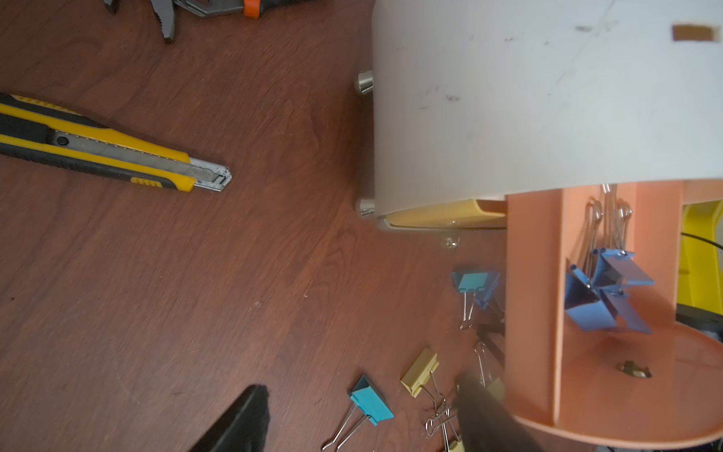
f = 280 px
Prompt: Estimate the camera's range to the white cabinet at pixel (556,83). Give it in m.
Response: ~0.124 m

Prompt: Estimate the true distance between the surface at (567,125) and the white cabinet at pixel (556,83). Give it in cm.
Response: ~1.9 cm

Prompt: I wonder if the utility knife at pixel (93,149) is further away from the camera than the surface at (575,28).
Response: Yes

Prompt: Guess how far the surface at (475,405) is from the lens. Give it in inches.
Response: ~3.2 in

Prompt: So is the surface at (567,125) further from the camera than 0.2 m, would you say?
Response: No

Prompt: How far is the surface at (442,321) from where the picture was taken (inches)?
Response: ~14.5 in

